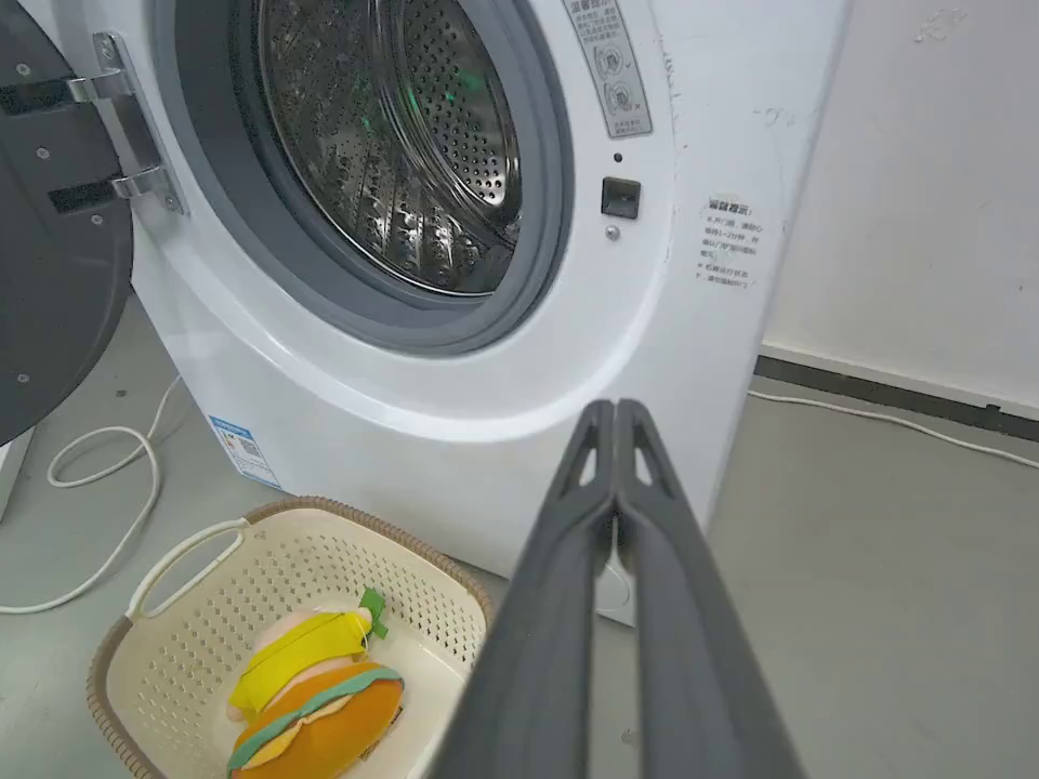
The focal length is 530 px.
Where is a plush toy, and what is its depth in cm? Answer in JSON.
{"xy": [318, 696], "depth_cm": 44.2}
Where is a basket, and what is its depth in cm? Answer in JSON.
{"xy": [314, 550], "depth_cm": 56.4}
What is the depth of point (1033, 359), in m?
0.761
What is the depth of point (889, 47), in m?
0.621
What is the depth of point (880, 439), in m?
0.839
